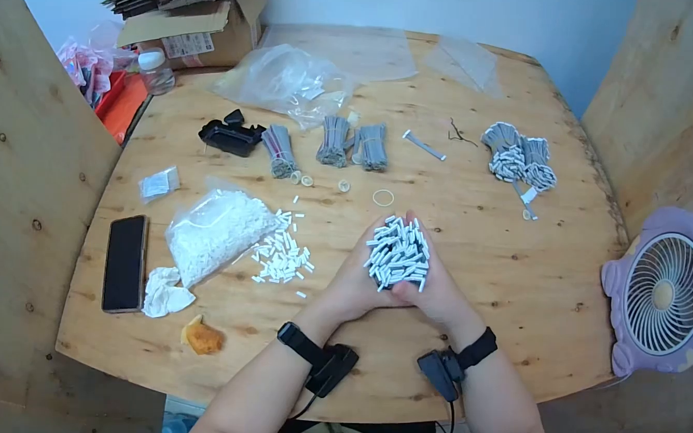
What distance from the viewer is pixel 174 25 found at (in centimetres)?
50.1

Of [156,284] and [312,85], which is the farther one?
[312,85]

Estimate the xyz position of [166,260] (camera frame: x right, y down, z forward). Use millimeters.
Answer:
(-279, 72, 440)

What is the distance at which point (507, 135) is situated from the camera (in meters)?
0.54

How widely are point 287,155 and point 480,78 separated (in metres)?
0.56

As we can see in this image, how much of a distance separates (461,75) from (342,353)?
2.247 ft

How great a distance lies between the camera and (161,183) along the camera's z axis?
1.582 ft

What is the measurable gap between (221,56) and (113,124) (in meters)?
0.30

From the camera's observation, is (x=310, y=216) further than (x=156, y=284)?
Yes

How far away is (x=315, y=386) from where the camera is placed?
33.6 cm

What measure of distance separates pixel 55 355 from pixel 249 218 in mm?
424

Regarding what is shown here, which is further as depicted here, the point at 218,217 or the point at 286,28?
the point at 286,28

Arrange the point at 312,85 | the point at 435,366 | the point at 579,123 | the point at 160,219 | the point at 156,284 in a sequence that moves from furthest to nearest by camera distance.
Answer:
the point at 579,123 > the point at 312,85 > the point at 160,219 > the point at 156,284 > the point at 435,366

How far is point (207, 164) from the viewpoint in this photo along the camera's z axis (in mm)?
522

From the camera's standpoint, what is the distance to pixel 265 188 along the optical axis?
19.69 inches

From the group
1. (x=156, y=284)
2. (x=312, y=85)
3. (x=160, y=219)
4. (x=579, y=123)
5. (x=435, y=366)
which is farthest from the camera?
(x=579, y=123)

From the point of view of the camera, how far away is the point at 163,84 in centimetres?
62.5

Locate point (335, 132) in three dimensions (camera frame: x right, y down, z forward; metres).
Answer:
(-0.017, -0.142, 0.527)

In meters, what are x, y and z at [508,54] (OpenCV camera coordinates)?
(0.536, -0.497, 0.822)

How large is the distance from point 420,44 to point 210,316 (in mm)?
821

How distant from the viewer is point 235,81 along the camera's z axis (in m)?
0.62

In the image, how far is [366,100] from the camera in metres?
0.62

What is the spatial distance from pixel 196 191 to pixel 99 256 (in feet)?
0.69
